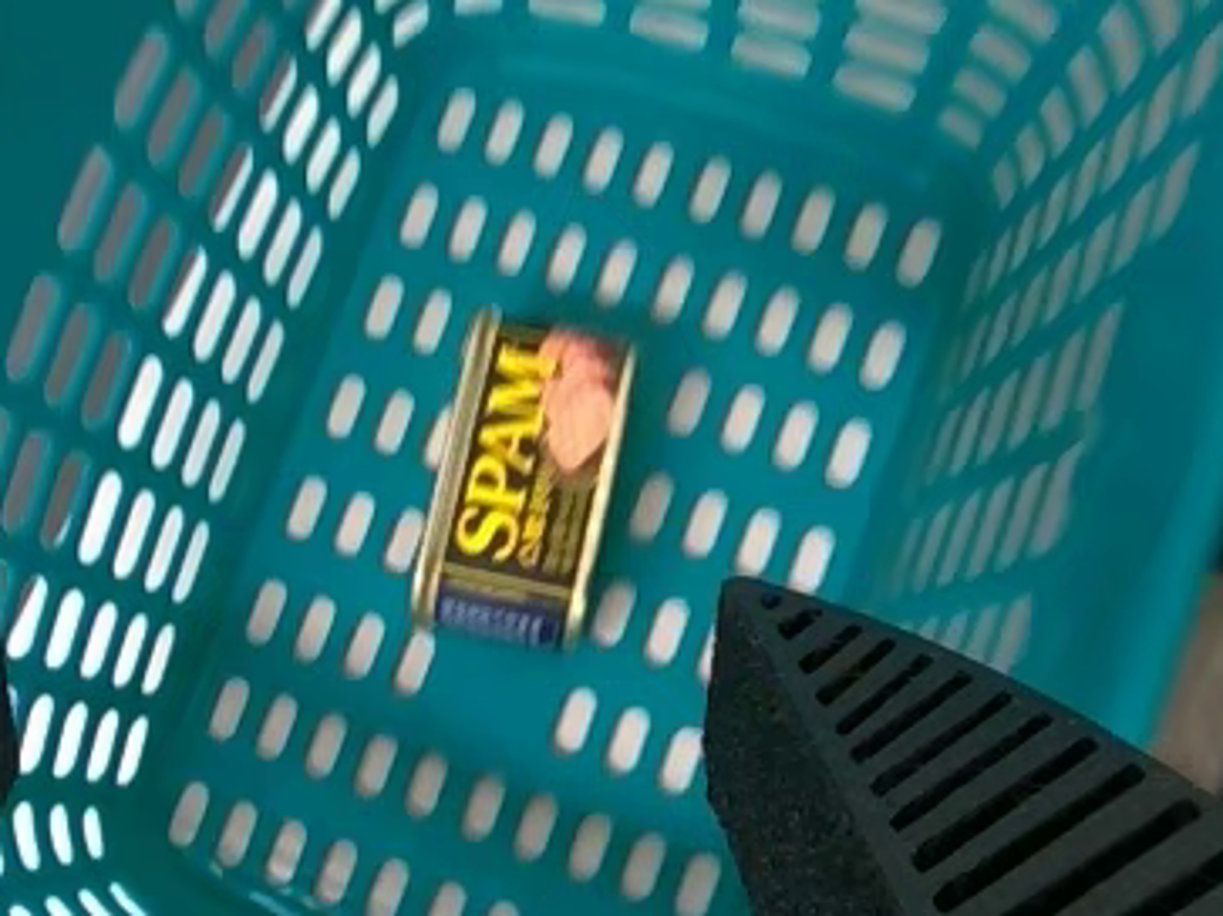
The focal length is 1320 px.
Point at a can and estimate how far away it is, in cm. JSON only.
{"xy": [547, 388], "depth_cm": 38.9}
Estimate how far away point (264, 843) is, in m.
0.44
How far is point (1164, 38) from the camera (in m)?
0.29
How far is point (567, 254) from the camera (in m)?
0.45
